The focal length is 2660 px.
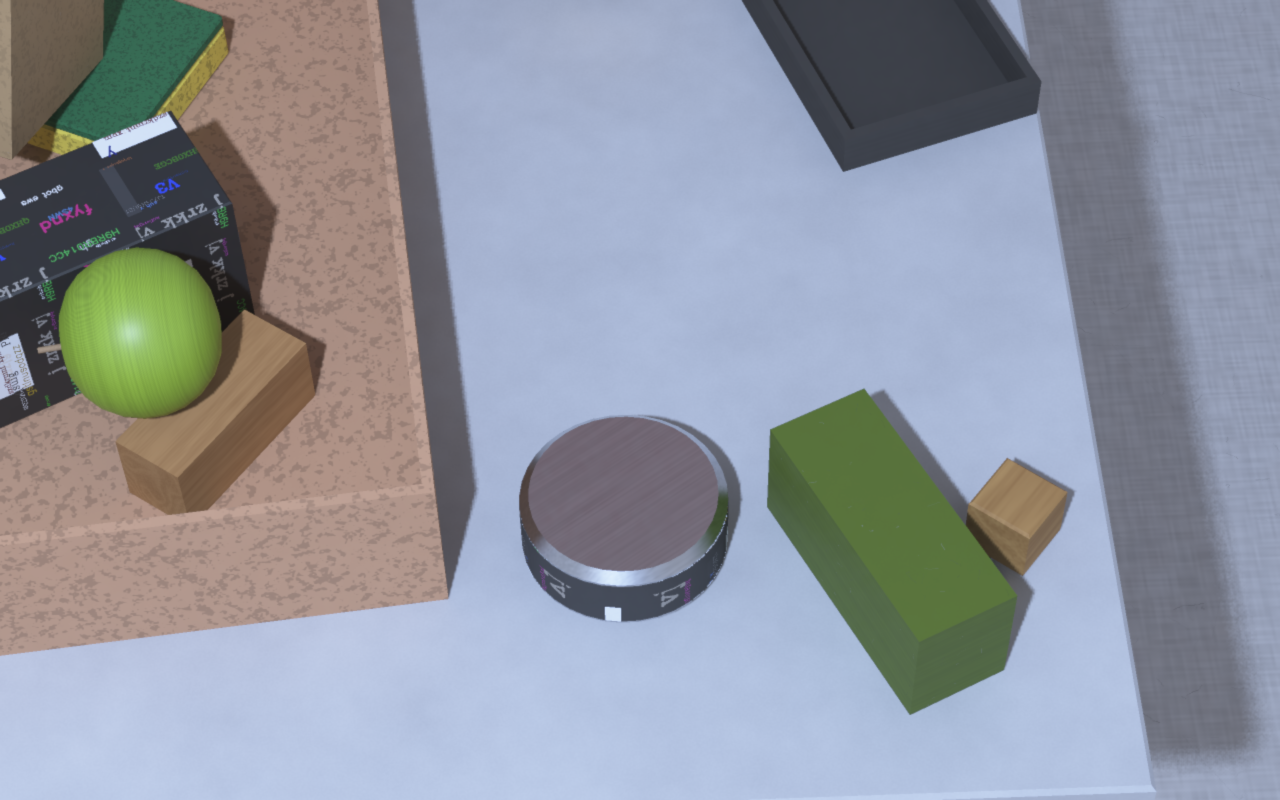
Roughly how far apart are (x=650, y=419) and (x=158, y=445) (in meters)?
0.202

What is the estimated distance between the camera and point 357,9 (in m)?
1.294

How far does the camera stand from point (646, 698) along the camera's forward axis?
1.057 metres

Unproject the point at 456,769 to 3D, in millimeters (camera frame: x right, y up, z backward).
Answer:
(-72, -144, -1039)

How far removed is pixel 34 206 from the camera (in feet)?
3.660

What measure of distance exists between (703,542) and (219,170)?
0.321 meters

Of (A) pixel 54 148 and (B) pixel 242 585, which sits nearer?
(B) pixel 242 585

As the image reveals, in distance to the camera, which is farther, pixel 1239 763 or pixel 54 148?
pixel 1239 763

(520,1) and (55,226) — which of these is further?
(520,1)

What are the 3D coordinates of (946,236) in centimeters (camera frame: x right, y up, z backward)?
(13.9, 7.4, -120.3)

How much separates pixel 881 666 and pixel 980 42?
1.171ft

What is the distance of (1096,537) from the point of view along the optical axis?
3.614 feet

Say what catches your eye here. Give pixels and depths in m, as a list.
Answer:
- can (624,518): 1.068 m
- cube (1016,515): 1.073 m

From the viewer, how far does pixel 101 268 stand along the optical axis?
1.061m

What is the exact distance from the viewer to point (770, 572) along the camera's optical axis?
3.587 ft

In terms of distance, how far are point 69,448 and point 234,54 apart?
0.240m

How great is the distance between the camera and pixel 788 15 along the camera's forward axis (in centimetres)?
128.7

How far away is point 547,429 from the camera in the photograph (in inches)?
44.87
